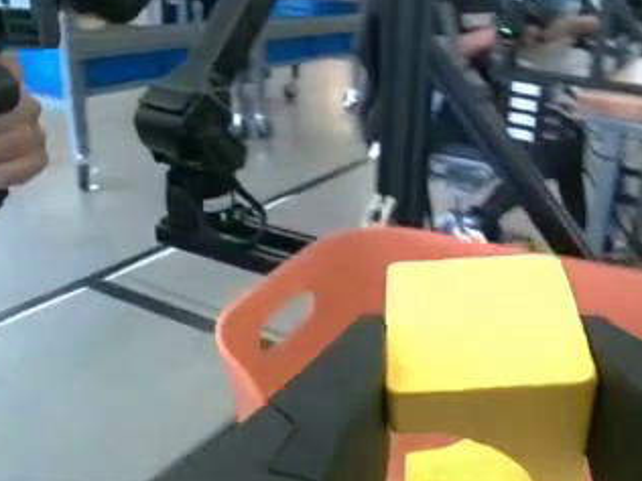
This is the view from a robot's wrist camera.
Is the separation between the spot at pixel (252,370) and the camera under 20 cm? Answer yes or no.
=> No
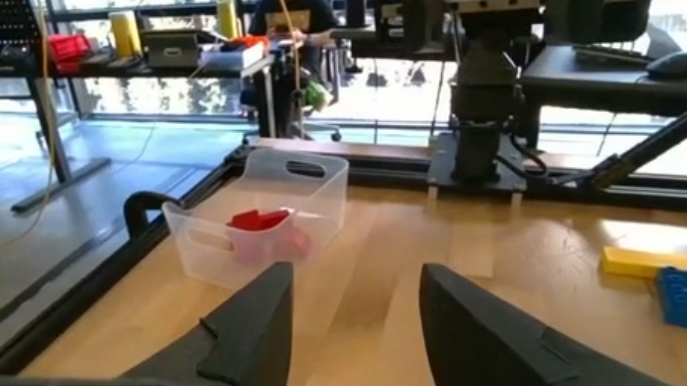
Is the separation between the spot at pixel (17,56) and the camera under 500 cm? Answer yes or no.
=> Yes
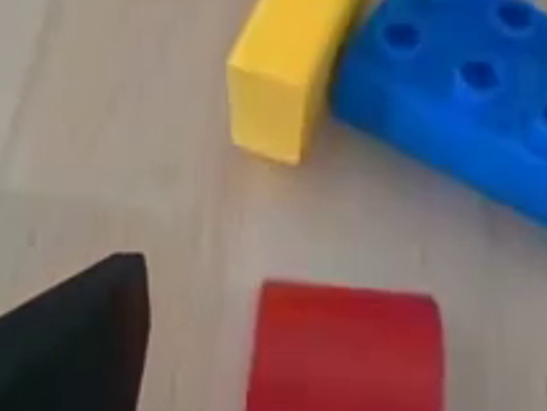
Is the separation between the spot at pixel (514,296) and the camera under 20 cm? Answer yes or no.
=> Yes
